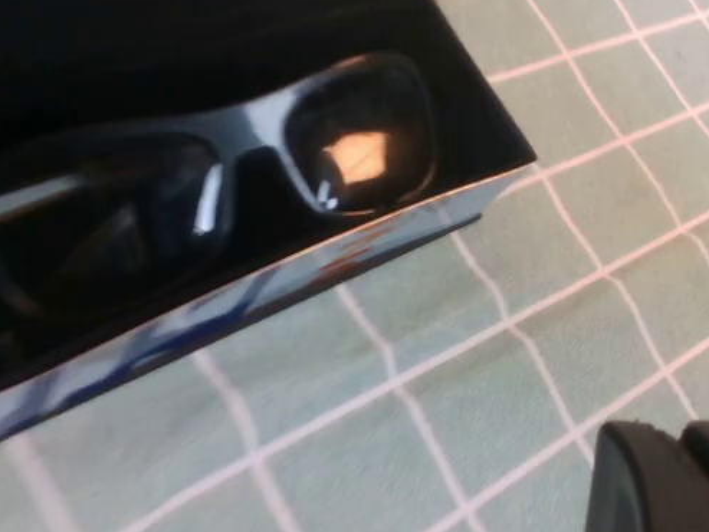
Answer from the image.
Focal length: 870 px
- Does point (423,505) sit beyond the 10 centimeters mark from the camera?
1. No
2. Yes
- 2
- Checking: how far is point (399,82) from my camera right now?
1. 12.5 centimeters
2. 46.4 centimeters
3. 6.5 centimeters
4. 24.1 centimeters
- 4
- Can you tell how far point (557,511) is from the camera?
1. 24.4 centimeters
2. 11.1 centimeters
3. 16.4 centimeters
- 1
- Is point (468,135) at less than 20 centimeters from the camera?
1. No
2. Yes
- 1
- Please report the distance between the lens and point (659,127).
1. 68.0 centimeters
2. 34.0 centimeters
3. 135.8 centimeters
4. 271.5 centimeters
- 2
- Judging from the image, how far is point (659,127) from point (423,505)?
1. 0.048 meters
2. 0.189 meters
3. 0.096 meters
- 2
